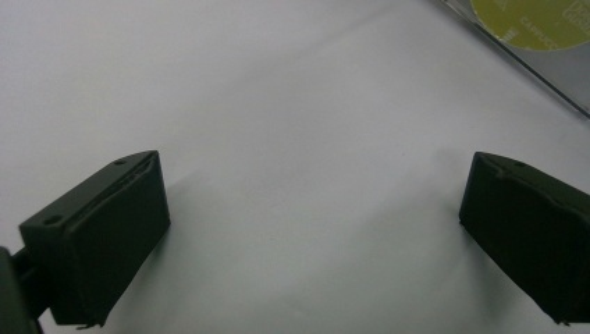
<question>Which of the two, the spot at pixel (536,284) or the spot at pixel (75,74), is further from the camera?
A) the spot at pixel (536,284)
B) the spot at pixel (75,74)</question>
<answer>B) the spot at pixel (75,74)</answer>
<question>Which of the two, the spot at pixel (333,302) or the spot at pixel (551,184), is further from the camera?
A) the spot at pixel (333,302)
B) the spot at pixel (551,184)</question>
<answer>A) the spot at pixel (333,302)</answer>
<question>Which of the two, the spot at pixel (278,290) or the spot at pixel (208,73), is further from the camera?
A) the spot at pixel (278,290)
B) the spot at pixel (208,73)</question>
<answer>B) the spot at pixel (208,73)</answer>
